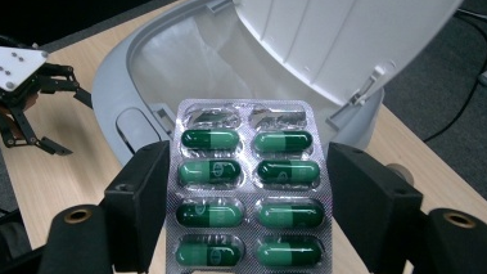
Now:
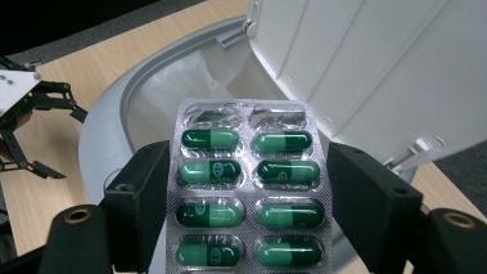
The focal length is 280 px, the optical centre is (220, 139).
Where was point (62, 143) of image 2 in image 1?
[64, 128]
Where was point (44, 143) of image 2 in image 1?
[47, 127]
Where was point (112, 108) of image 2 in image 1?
[119, 63]
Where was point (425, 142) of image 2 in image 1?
[382, 67]
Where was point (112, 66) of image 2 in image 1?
hidden
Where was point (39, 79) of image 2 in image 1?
[46, 57]
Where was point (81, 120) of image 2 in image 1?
[84, 100]
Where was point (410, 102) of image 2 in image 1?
[367, 35]
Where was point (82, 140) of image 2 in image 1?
[95, 91]
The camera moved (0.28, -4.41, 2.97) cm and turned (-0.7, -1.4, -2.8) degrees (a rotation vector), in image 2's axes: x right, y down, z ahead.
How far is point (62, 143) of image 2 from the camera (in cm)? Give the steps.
Same point in image 1: (64, 128)
Lens distortion: small
With the camera's turn undone = (64, 128) rotated by (0.7, 1.4, 2.8) degrees = (74, 117)
Shift in y = 117 - 143 = -26 px
Pixels from centre = 117 - 139 = -22 px
Depth = (focal length * move down - pixels from centre * move ahead) / shift = (280 * (-4.41) - (-22) * 2.97) / (-26) = (-1234.8 - (-65.34)) / (-26) = -1169.46 / (-26) = 45.0 cm
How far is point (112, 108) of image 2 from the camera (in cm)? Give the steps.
Same point in image 1: (119, 63)
Lens distortion: small
With the camera's turn undone = (119, 63) rotated by (0.7, 1.4, 2.8) degrees = (130, 55)
Shift in y = 55 - 108 = -53 px
Pixels from centre = 55 - 139 = -84 px
Depth = (focal length * move down - pixels from centre * move ahead) / shift = (280 * (-4.41) - (-84) * 2.97) / (-53) = (-1234.8 - (-249.48)) / (-53) = -985.32 / (-53) = 18.6 cm
